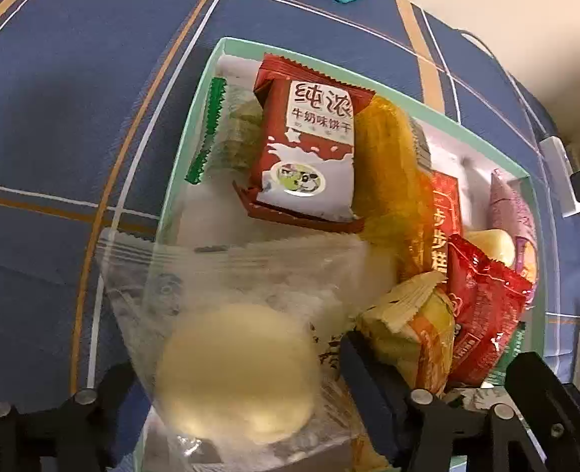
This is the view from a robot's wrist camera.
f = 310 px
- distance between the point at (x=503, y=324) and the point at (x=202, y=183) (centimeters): 17.2
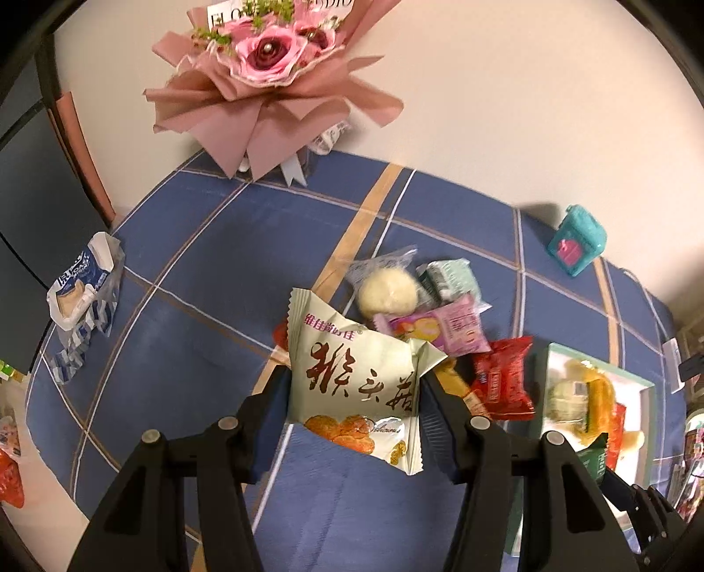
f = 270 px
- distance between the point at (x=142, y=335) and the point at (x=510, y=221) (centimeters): 54.5
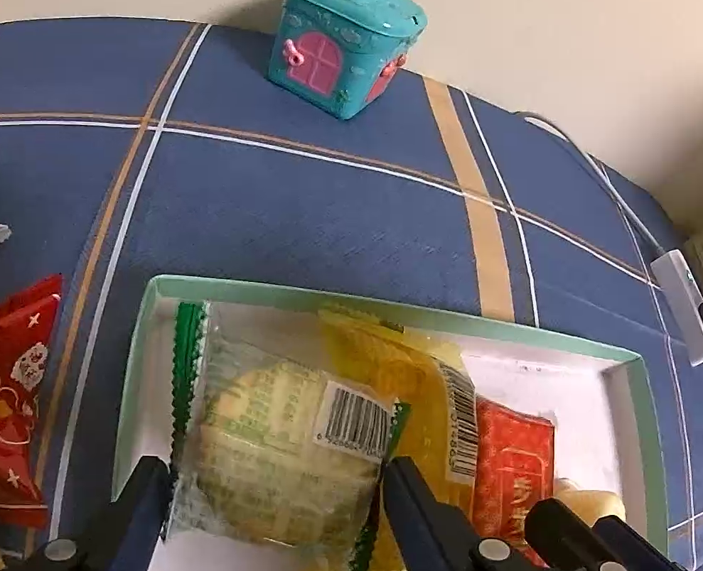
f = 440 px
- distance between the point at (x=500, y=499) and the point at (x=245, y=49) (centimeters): 33.5
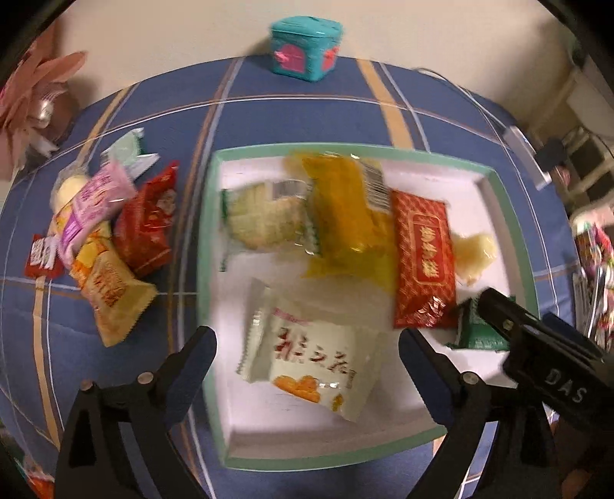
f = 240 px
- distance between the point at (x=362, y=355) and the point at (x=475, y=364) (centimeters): 11.8
